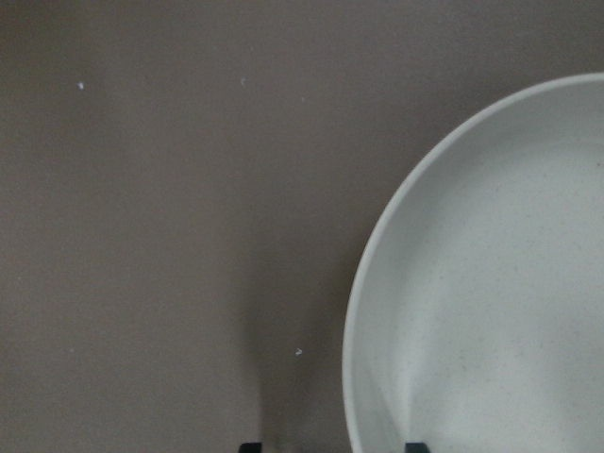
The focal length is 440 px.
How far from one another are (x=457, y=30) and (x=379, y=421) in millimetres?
154

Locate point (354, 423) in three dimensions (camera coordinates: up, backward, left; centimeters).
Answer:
(-6.3, -14.1, -1.7)

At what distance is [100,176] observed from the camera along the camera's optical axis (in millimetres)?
163

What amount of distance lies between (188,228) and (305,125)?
0.060 meters

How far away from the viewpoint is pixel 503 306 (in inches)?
6.56

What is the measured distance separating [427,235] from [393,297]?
26mm

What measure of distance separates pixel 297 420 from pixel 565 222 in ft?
0.420

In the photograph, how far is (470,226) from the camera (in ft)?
0.548

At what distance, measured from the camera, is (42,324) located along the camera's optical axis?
0.158m

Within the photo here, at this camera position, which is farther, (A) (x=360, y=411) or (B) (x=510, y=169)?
(B) (x=510, y=169)

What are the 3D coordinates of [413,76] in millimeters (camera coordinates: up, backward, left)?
(61, -175, -44)

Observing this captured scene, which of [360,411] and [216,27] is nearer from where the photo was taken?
[360,411]

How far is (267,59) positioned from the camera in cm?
17.1

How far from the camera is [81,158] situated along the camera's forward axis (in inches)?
6.41

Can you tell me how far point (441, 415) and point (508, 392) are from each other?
0.028 metres

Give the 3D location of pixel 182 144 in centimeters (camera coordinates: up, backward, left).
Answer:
(3.2, -16.6, 4.5)

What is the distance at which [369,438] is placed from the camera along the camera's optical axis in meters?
0.146

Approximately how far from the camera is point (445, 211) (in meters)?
0.163

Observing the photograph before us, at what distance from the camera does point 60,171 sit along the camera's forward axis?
162 mm

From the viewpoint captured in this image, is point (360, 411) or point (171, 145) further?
point (171, 145)

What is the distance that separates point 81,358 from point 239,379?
5.7 centimetres
